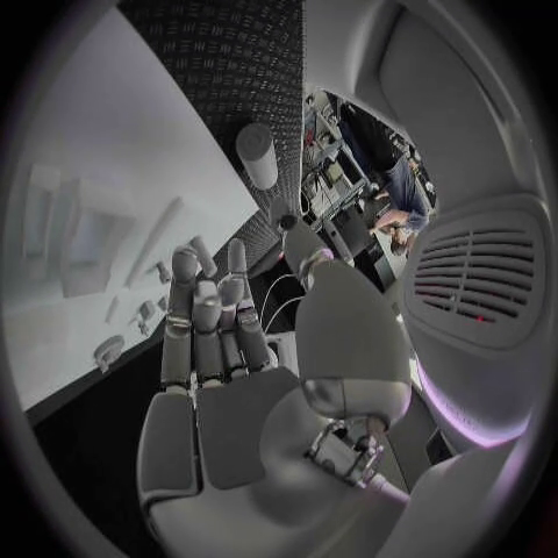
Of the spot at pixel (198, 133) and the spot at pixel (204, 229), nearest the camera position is the spot at pixel (198, 133).
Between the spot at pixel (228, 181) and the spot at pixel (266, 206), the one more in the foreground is the spot at pixel (228, 181).
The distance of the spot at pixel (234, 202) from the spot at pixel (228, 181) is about four centimetres.
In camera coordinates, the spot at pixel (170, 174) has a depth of nine centimetres.
